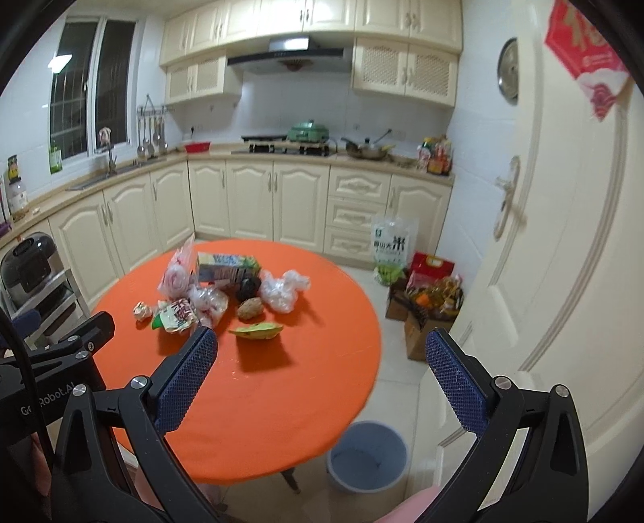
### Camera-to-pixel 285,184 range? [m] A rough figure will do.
1.6 m

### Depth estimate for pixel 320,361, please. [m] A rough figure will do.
0.3 m

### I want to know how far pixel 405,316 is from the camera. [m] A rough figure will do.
1.3 m

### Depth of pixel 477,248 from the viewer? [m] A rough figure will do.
0.9 m

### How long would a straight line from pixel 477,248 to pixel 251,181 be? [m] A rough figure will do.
1.5 m

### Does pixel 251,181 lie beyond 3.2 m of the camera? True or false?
false

